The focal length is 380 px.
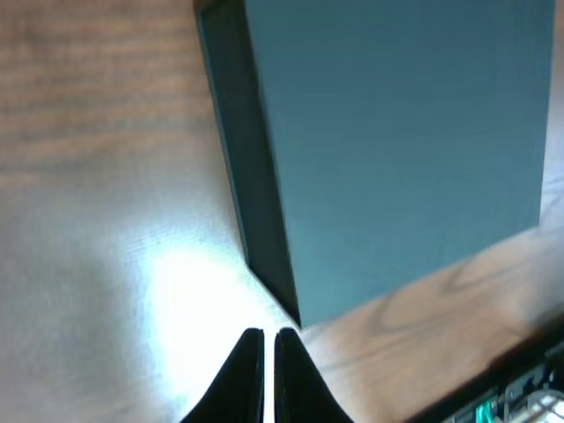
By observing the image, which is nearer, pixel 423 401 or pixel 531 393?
pixel 423 401

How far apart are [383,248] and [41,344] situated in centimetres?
22.7

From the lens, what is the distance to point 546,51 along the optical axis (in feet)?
0.81

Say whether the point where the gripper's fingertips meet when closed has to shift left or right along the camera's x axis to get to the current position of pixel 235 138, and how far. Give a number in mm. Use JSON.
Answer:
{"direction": "left", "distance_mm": 24}

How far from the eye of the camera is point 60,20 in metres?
0.20

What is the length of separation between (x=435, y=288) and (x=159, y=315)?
0.910 ft

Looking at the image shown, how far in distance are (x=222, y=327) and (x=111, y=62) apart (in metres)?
0.20

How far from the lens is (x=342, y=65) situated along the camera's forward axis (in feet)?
0.61

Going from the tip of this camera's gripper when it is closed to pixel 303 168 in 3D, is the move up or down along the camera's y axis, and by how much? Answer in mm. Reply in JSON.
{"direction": "up", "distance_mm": 55}

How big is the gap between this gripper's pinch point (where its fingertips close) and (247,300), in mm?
211

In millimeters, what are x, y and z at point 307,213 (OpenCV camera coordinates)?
(13, 1, 200)

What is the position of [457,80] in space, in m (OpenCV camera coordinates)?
(0.099, -0.074, 0.219)

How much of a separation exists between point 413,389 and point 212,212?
0.33 metres

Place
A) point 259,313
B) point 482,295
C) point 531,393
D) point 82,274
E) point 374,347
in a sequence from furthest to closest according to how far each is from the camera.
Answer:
point 531,393, point 482,295, point 374,347, point 259,313, point 82,274

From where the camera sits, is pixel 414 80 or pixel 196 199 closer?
pixel 414 80

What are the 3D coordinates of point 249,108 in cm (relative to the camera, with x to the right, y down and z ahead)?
(-1.7, -5.3, 19.6)

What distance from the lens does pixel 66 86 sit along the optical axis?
207 millimetres

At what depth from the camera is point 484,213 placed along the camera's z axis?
10.26 inches

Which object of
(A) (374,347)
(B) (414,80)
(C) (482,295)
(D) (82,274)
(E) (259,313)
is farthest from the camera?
(C) (482,295)

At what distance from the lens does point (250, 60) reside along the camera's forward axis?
0.570 feet

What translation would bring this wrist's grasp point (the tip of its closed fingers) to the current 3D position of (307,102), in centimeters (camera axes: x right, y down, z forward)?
(1.7, -8.6, 8.8)

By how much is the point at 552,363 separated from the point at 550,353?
15 millimetres

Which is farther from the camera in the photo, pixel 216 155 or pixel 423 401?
pixel 423 401

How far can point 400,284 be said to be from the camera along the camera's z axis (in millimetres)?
245

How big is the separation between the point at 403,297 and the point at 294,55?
11.19 inches

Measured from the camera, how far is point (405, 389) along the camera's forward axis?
42.9cm

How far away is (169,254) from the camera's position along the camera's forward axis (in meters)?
0.26
